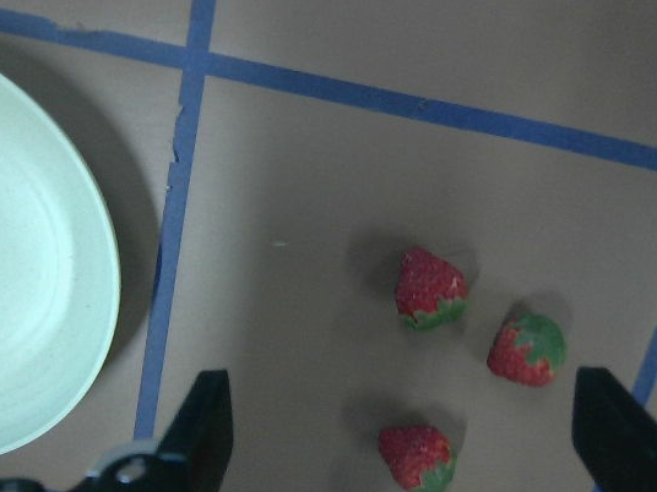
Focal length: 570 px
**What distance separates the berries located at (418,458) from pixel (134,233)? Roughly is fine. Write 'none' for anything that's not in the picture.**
7 in

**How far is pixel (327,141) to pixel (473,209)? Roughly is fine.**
3 in

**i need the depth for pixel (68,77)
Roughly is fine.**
10 in

